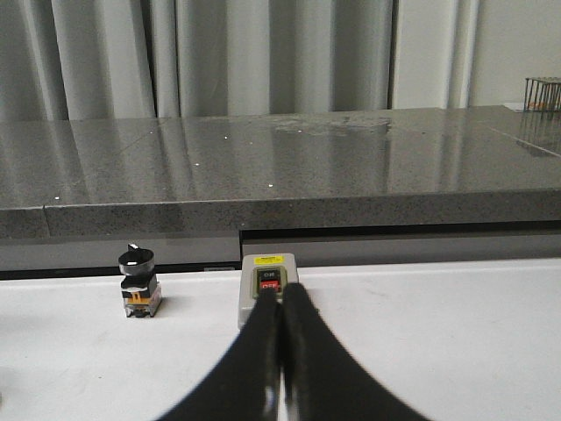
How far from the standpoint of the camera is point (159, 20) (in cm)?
100.2

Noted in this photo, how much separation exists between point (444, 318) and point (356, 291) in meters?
0.097

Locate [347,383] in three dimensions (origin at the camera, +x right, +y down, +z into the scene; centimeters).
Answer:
(1.1, 2.9, 7.0)

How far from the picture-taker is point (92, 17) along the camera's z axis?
1031mm

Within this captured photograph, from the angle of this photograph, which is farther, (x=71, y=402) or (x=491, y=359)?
(x=491, y=359)

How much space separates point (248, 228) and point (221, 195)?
0.054m

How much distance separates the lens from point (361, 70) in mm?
1113

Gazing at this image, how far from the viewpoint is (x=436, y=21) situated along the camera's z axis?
1045mm

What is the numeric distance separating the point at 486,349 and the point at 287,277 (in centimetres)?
19.3

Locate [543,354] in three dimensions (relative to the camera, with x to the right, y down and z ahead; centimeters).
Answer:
(24.0, 13.9, 39.2)

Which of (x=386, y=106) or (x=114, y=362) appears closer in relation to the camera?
(x=114, y=362)

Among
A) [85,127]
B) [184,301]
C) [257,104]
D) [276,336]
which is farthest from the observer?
[257,104]

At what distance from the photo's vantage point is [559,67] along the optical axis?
3.559ft

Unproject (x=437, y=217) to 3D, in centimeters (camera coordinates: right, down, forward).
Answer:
(19.2, 2.0, 52.0)

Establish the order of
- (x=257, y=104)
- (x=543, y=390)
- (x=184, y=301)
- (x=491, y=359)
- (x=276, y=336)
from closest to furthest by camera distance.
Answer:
(x=276, y=336), (x=543, y=390), (x=491, y=359), (x=184, y=301), (x=257, y=104)

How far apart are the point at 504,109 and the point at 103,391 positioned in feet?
3.530

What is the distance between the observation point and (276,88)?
3.628 ft

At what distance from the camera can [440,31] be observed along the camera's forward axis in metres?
1.053

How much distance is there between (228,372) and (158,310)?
424mm

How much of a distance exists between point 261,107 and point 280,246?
25.21 inches

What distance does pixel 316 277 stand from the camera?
1.725 feet

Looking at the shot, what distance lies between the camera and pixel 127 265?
434 mm

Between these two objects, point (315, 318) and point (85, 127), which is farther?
point (85, 127)
